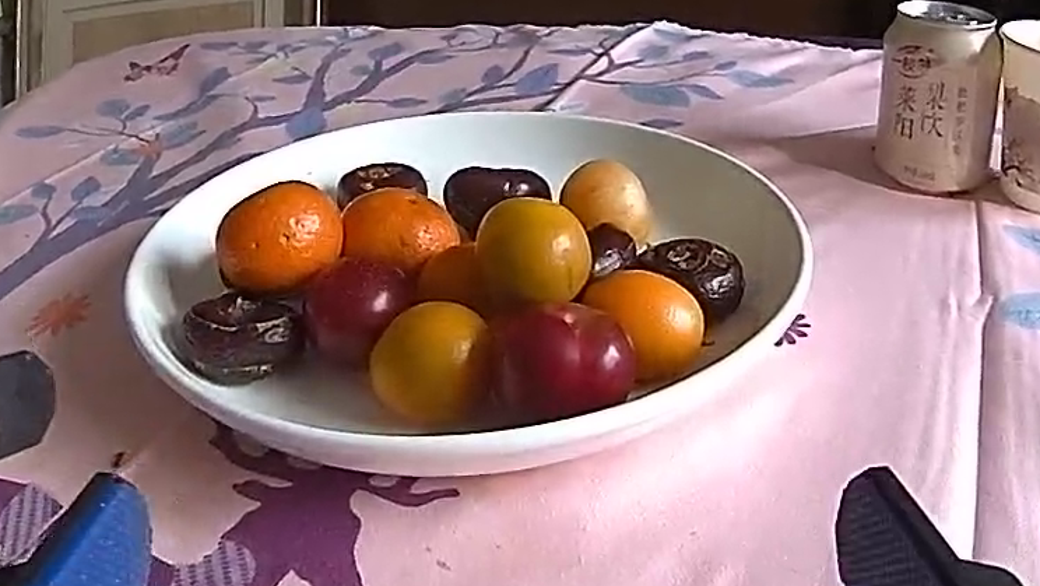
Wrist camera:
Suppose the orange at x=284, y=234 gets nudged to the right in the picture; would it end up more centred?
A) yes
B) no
A) yes
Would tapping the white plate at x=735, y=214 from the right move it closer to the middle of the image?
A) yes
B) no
A) yes
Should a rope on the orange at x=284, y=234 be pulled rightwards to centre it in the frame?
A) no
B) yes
B) yes
